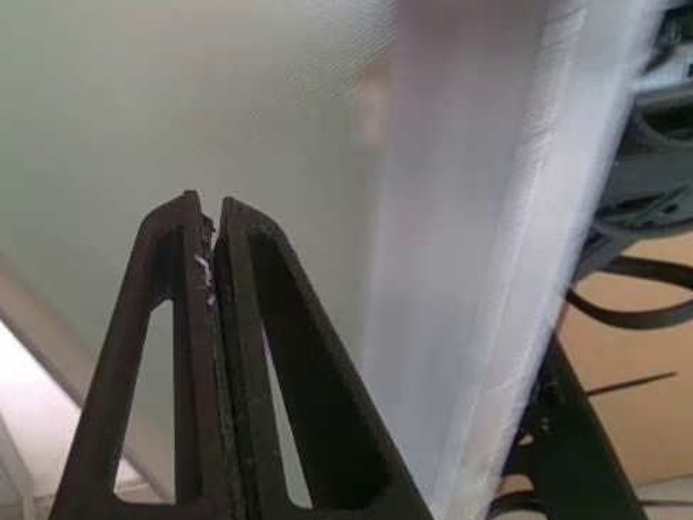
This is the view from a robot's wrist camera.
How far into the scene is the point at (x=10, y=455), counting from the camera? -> Close to 113.3 centimetres.
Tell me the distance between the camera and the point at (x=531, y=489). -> Roughly 49.7 centimetres.
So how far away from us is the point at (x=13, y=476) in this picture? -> Around 112.7 centimetres.
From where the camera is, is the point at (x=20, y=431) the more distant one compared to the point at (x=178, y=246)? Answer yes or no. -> yes
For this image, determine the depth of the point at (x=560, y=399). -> It's roughly 52.2 centimetres from the lens.
